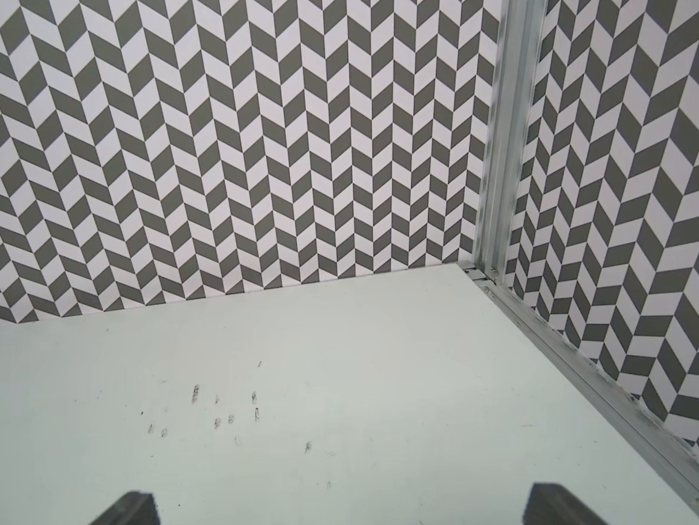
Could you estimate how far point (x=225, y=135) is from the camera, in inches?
Roughly 17.0 in
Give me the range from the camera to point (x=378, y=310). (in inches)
Roughly 17.3 in
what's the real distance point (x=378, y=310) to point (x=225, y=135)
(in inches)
Roughly 10.0 in
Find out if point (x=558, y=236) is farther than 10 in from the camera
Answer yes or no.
Yes
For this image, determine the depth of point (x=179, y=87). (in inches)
Roughly 15.8 in
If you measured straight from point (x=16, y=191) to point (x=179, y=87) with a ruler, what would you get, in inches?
Roughly 8.3 in
